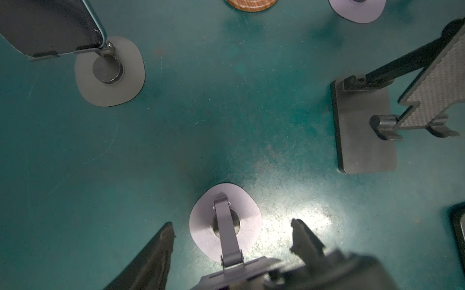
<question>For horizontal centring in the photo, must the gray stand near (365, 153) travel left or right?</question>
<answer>left</answer>
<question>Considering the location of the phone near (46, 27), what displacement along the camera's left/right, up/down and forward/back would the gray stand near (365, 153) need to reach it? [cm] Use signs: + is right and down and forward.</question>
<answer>[-31.5, -9.9, -7.5]</answer>
